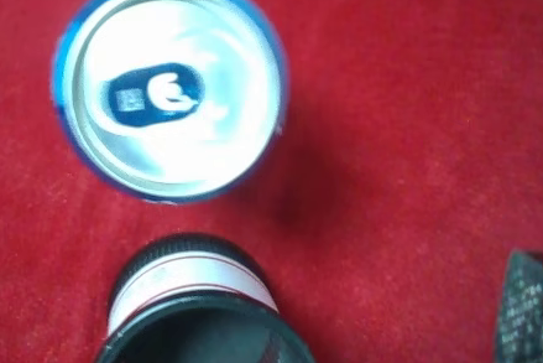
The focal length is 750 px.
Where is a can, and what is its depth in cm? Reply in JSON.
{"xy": [170, 77], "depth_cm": 19.4}
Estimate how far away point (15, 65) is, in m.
0.353
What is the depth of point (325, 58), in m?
0.362
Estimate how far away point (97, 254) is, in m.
0.366
